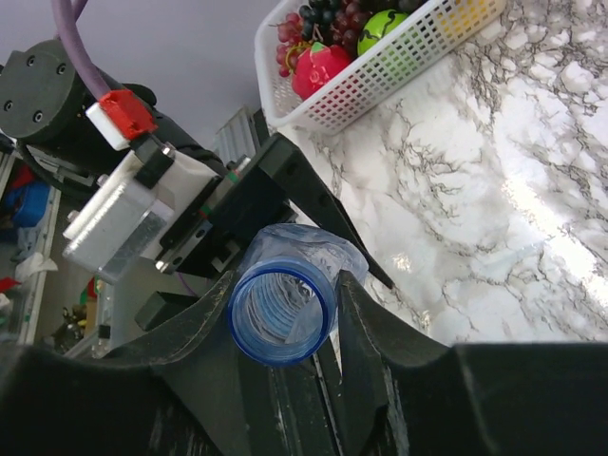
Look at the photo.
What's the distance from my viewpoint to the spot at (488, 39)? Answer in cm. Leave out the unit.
45.1
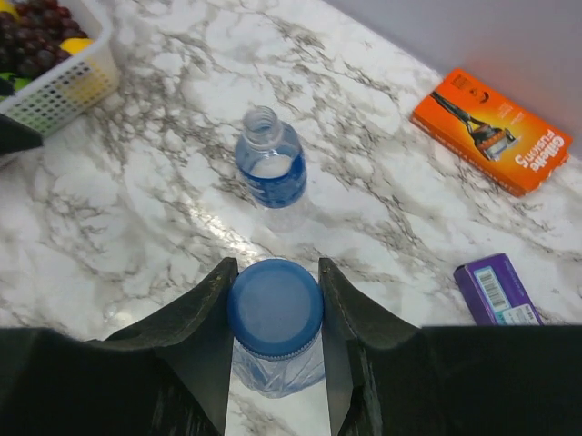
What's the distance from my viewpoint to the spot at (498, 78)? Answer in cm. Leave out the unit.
46.6
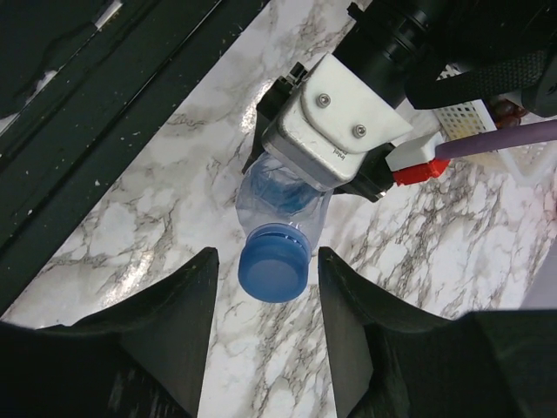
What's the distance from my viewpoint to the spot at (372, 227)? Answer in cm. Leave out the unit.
49.0
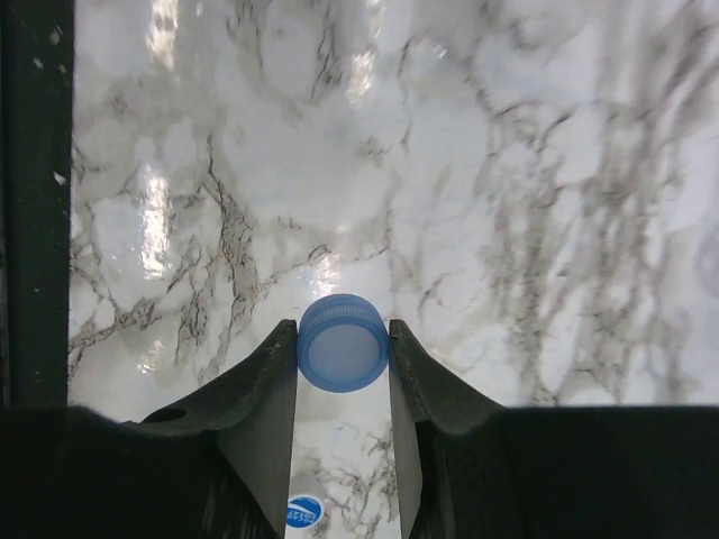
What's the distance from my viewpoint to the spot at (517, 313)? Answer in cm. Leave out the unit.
27.5
